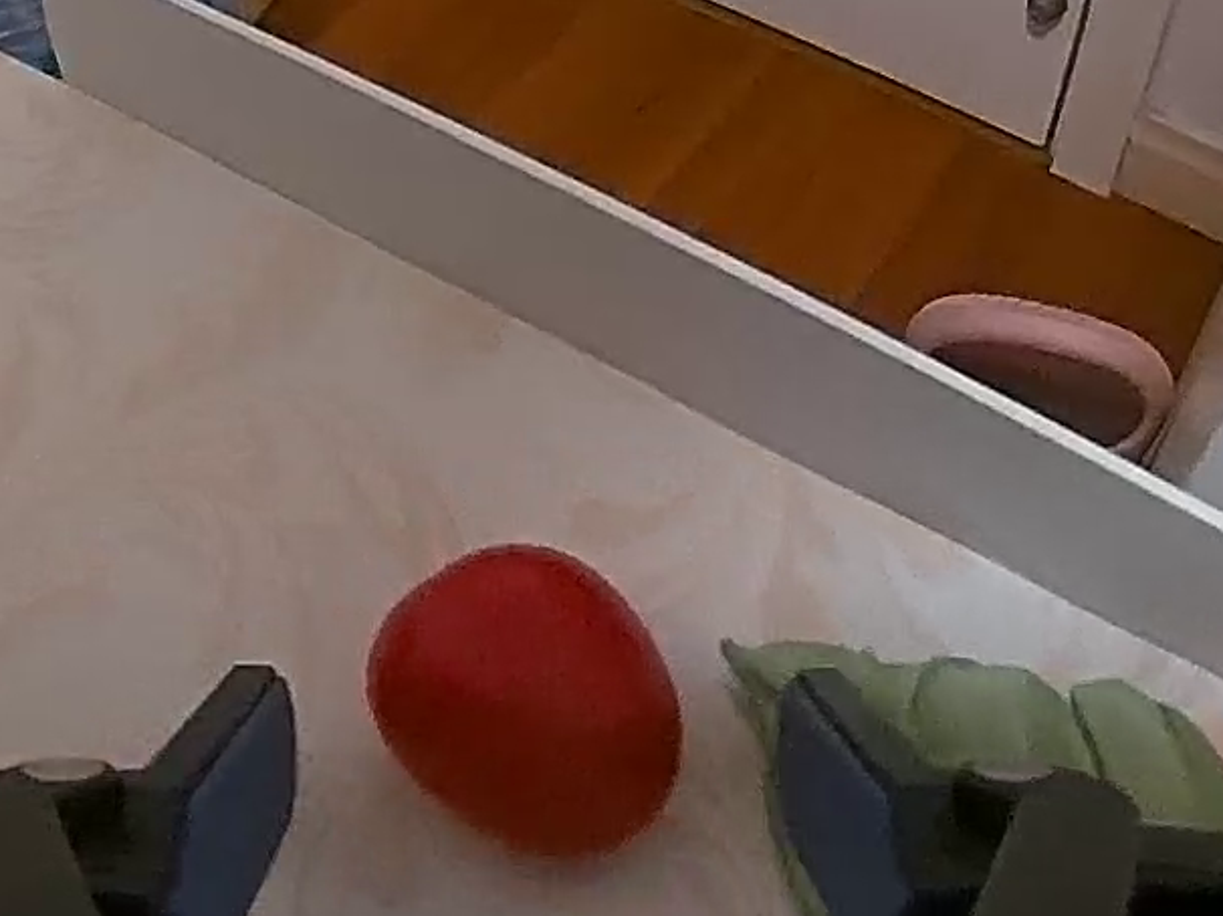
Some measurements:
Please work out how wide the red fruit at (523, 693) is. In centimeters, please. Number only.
2.9
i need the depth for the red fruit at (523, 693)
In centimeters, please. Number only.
15.3
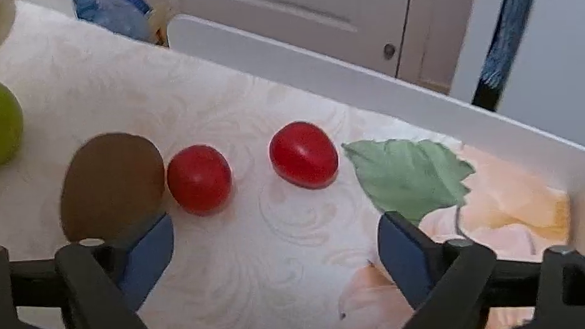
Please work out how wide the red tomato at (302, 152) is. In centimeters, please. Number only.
3.1
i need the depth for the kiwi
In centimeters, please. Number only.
20.3
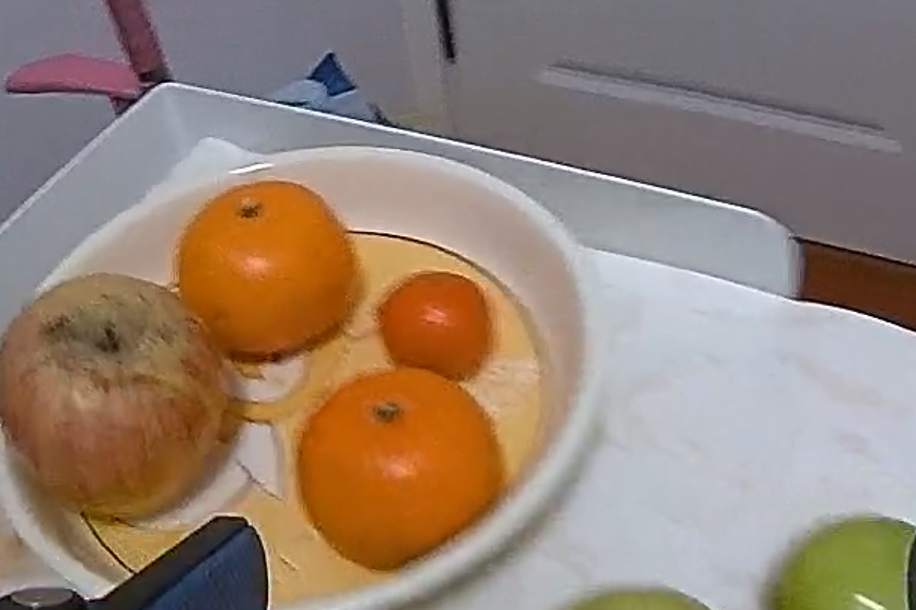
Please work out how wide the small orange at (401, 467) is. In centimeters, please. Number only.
5.7
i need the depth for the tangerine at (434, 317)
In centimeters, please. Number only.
35.2
